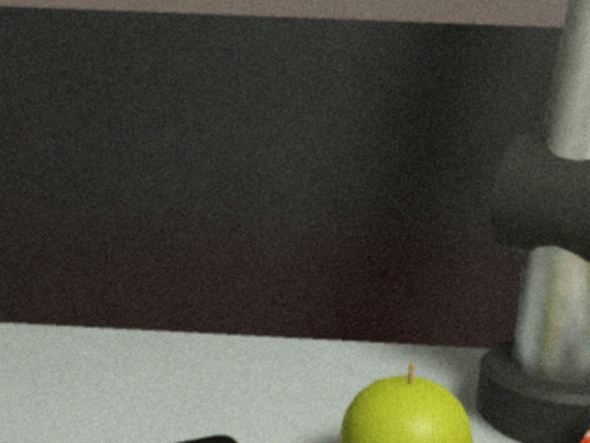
(1) What's the camera's distance to the surface at (425,369)? Give it in centimeters.
Solution: 62.1
(2) Can you measure the surface at (355,427) to the surface at (572,210)? Give it in centimeters.
Solution: 16.3
(3) What's the length of the vector from the surface at (425,369) to the surface at (235,135)? Give it in centimeters.
Solution: 27.4
(4) What distance separates the surface at (493,337) from the surface at (561,413)? Give it in centimeters.
Solution: 31.5
(5) Compare the depth of the surface at (561,413) and the surface at (235,135). Which is farther?
Solution: surface at (235,135)
(6) So how far away from us is the surface at (572,210) in this picture? Give it in centimeters.
Solution: 49.1
(7) Is it the surface at (422,208) or the surface at (355,427) that's farther from the camera?
Solution: surface at (422,208)
